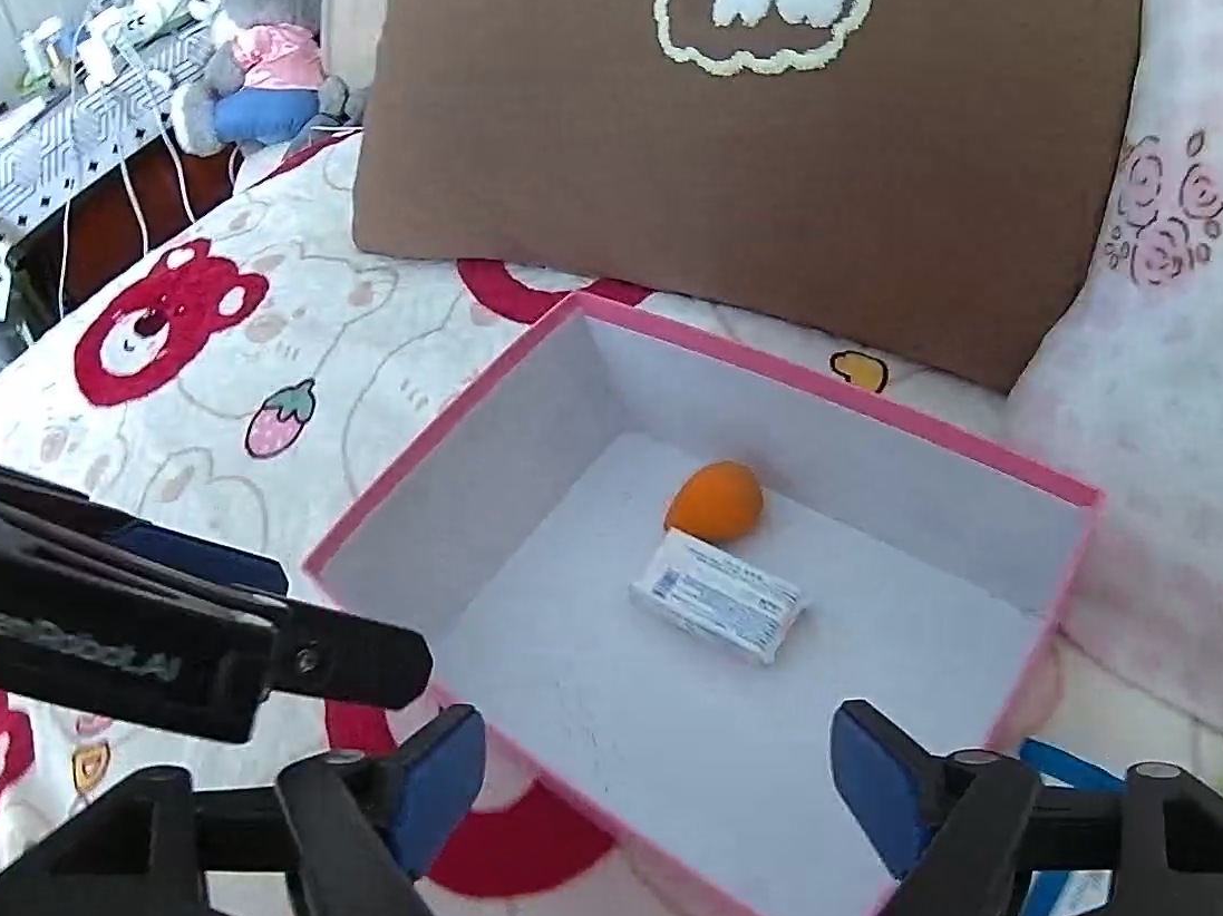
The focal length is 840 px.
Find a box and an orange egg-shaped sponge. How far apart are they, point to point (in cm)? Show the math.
Box: at (932, 553), depth ≈ 38.3 cm
Orange egg-shaped sponge: at (716, 503), depth ≈ 40.6 cm
Offset across the image ≈ 10.5 cm
Depth offset = 40.6 - 38.3 = 2.3 cm
Distance = √(offset across the image² + depth offset²) = √(10.5² + 2.3²) = 10.7 cm
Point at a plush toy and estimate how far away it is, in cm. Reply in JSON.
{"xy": [263, 86], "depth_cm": 97.7}
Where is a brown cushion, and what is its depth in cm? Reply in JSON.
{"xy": [908, 196], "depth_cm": 37.3}
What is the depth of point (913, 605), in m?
0.380
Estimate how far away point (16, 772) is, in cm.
41.2
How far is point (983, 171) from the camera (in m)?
0.343
